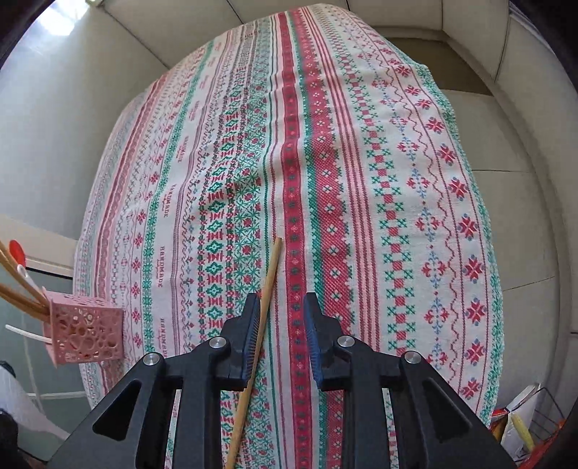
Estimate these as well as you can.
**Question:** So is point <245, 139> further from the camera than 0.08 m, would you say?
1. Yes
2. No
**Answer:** 1

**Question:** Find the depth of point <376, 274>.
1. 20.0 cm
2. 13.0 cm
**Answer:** 2

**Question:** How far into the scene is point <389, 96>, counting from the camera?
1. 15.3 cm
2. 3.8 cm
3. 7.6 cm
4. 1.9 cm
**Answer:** 1

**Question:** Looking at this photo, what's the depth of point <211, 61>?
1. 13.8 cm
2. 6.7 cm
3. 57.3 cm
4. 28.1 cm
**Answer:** 4

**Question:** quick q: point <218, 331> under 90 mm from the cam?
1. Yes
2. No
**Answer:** 2

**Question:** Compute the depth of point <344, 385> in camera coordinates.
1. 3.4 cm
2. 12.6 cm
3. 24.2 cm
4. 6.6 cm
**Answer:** 4

